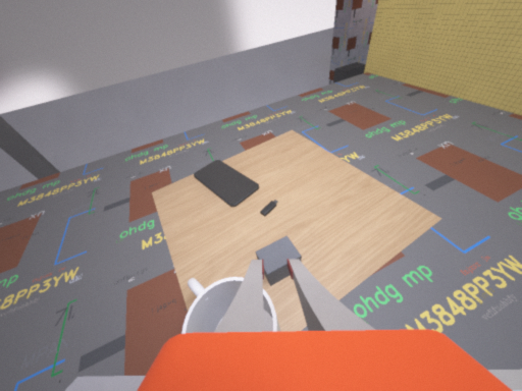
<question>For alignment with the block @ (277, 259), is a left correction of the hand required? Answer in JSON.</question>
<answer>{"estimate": false}</answer>
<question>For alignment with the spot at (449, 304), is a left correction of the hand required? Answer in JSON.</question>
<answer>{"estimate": false}</answer>
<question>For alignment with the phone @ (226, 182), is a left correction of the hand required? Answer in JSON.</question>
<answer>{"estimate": true}</answer>
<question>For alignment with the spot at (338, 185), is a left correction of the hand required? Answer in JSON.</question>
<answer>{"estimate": false}</answer>
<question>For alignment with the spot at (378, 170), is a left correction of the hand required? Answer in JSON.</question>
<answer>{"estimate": false}</answer>
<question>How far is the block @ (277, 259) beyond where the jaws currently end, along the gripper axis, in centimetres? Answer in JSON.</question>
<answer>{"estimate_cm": 11}</answer>
